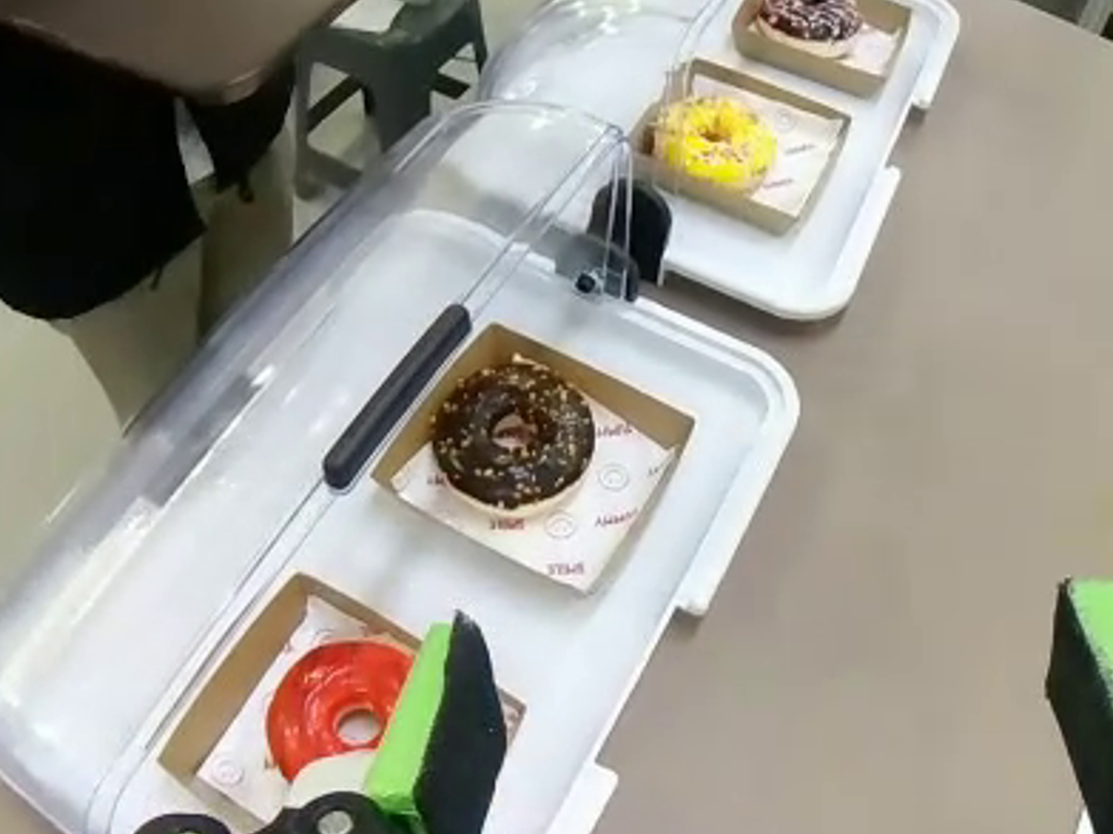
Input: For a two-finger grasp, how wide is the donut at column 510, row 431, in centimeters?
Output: approximately 9.1 cm
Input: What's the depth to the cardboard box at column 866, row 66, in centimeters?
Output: approximately 87.5 cm
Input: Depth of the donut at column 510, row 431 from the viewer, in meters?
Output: approximately 0.579 m
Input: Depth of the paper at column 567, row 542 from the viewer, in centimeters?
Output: approximately 56.9 cm
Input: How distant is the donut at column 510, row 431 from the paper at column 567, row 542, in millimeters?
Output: approximately 70 mm
